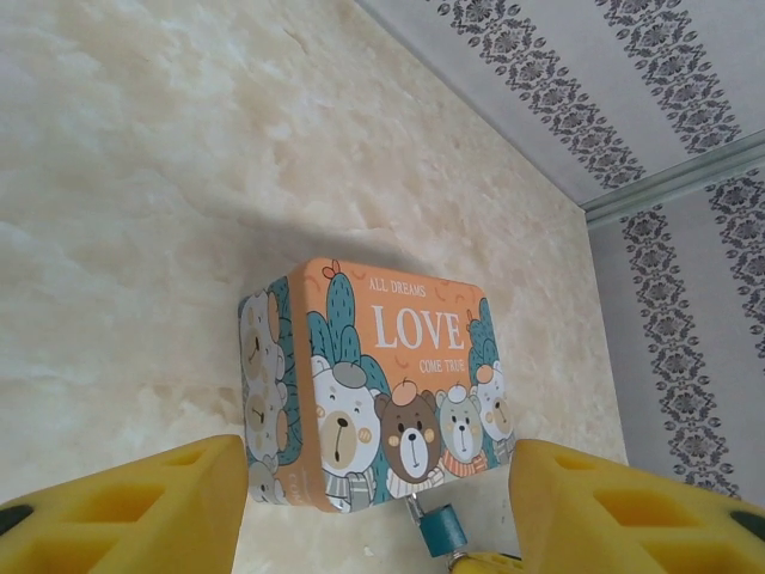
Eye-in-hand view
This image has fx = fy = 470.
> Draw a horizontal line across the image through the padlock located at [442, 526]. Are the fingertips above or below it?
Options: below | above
above
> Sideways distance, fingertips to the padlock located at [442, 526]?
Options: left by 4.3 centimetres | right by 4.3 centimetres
right by 4.3 centimetres
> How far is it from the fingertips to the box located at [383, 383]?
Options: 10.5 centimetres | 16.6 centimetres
16.6 centimetres
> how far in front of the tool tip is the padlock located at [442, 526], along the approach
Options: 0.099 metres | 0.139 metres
0.139 metres
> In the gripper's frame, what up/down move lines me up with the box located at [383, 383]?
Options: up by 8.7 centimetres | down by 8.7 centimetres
down by 8.7 centimetres
